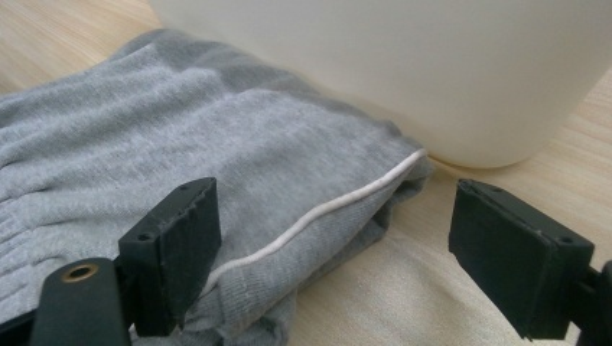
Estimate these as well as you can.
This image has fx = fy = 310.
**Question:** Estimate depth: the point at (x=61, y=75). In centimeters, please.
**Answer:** Its depth is about 23.0 cm.

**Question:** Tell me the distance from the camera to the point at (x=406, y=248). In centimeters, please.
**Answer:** 12.4 cm, roughly.

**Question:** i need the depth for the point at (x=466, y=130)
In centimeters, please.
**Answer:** 11.8 cm, roughly.

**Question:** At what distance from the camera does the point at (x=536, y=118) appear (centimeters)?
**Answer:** It's about 10.9 cm away.

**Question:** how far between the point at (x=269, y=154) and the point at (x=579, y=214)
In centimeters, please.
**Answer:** Close to 12.5 cm.

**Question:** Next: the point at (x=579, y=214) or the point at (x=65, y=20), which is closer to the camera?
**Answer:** Going with the point at (x=579, y=214).

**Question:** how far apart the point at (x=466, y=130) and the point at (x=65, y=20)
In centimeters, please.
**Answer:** Just about 34.2 cm.

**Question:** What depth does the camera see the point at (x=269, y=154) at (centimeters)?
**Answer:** It's about 13.0 cm away.

